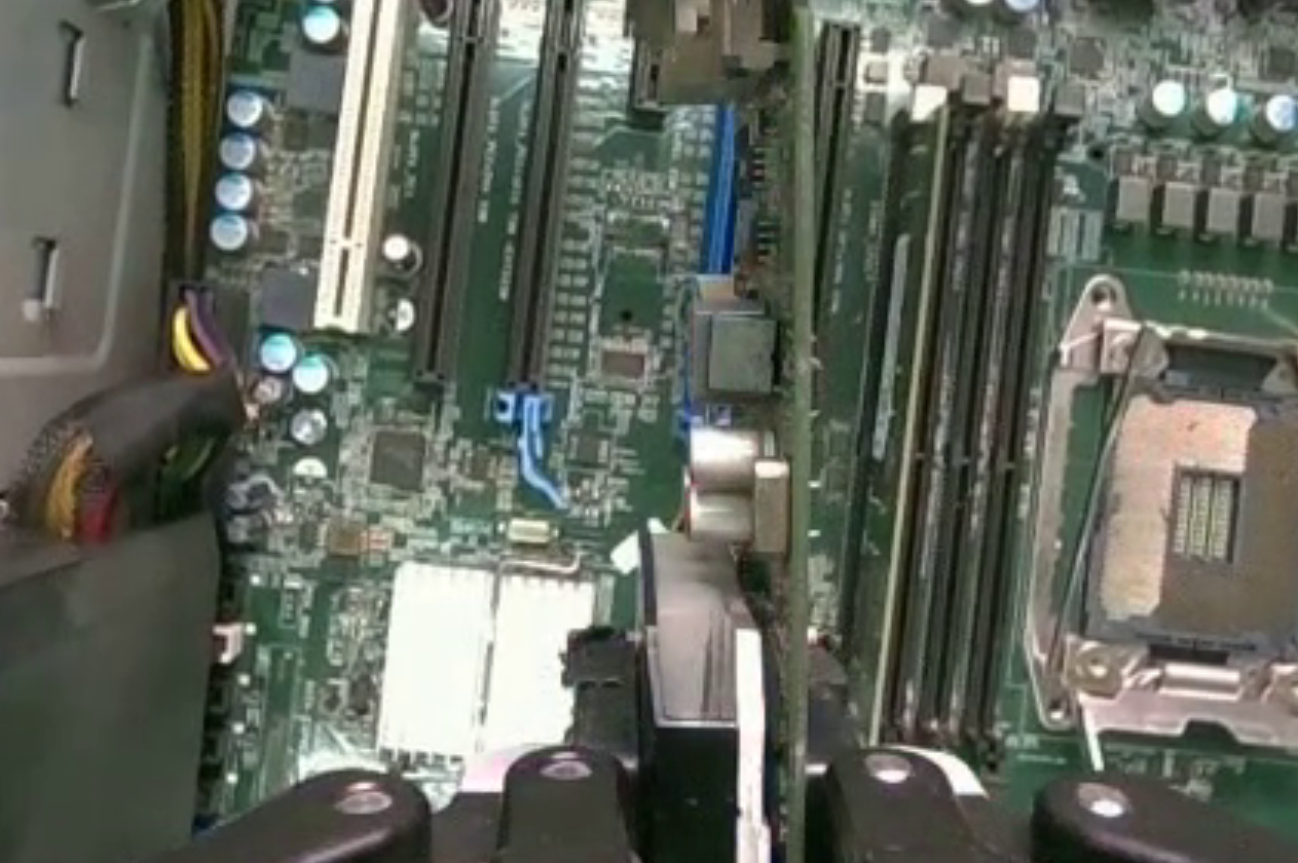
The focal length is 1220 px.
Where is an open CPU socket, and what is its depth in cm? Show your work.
Pixel: (1210, 497)
Edge pixels: (1188, 726), (1216, 335)
Apparent size = √((1216 - 1188)² + (726 - 335)²) = 392 px
True size ≈ 8.6 cm
Depth = focal length × true size / apparent size = 1220 × 8.6 / 392 = 26.8 cm
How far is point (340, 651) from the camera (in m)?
0.27
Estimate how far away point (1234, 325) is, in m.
0.28
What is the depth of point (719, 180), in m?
0.27
